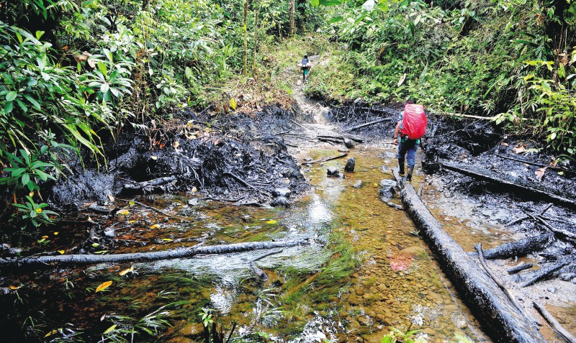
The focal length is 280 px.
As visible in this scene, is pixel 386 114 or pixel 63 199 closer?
pixel 63 199

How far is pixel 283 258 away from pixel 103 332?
2.22m

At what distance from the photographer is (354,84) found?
1556 cm

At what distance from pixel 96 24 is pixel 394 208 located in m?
6.76

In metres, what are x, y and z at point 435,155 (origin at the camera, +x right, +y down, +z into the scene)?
(4.52, -0.48, 8.57)

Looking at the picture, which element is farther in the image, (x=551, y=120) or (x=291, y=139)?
(x=291, y=139)

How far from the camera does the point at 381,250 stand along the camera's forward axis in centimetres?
435

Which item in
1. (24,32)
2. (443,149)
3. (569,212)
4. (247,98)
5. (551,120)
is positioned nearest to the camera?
(24,32)

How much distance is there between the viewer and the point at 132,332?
104 inches

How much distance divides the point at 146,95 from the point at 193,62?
8.50 ft

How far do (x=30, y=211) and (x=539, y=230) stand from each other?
7.67 m

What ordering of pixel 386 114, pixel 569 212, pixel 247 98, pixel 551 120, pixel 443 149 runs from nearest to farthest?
pixel 569 212
pixel 551 120
pixel 443 149
pixel 247 98
pixel 386 114

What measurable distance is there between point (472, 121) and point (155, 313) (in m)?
10.3

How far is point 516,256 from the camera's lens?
4.13 metres

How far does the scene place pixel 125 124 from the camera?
6.12 metres

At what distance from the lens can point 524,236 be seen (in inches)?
186

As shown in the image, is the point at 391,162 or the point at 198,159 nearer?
the point at 198,159

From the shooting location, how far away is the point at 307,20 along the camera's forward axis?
2609 centimetres

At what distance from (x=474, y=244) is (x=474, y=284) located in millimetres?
1567

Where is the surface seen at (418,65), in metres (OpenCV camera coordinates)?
(6.32, -5.12, 13.56)

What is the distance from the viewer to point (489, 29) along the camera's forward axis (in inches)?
405

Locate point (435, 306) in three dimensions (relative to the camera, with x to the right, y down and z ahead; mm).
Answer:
(1738, 1590, 3293)

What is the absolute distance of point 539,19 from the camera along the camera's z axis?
23.3 ft
